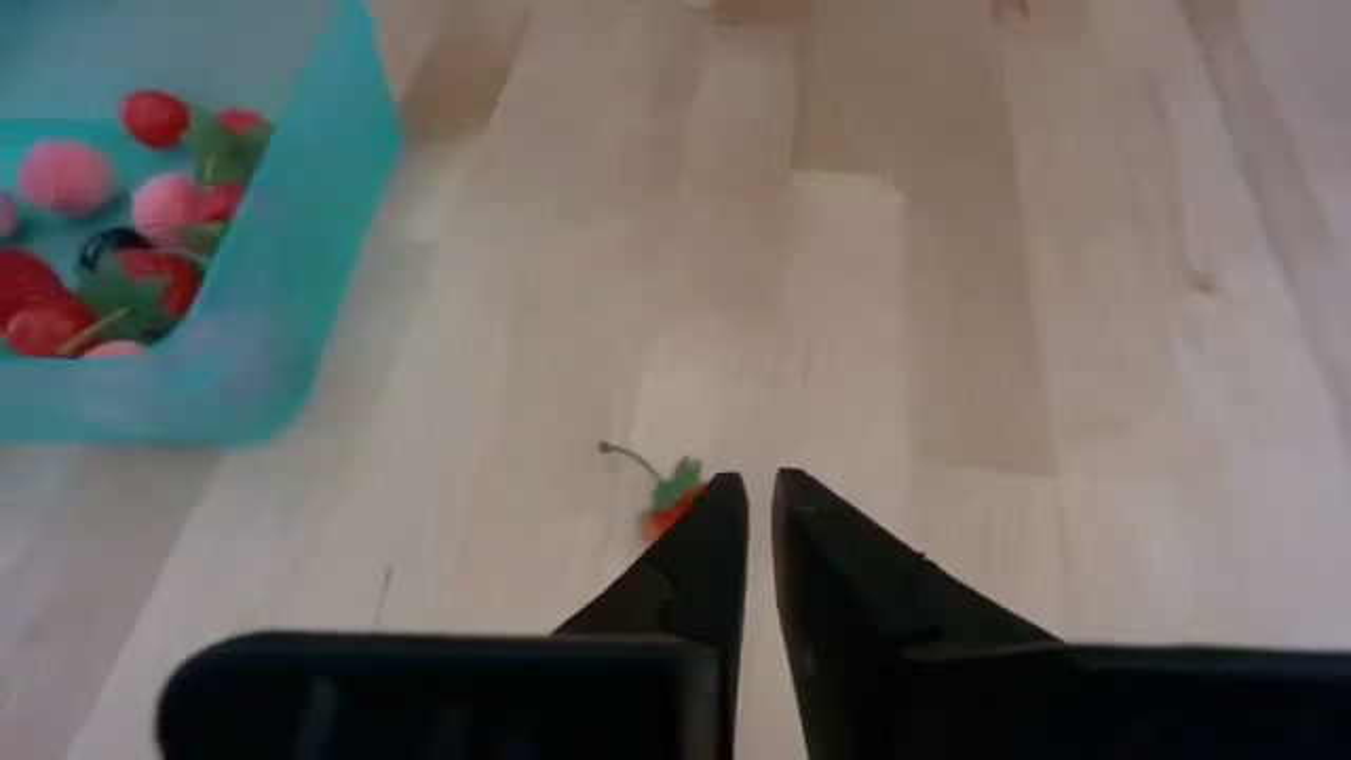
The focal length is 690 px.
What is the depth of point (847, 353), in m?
0.247
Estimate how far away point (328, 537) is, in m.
0.215
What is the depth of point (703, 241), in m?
0.276
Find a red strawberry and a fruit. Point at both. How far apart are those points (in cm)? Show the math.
Red strawberry: at (30, 283), depth ≈ 25.6 cm
Fruit: at (157, 117), depth ≈ 30.5 cm
Difference across the image ≈ 8.3 cm
Depth difference = 30.5 - 25.6 = 4.9 cm
Straight-line distance = √(difference across the image² + depth difference²) = √(8.3² + 4.9²) = 9.6 cm
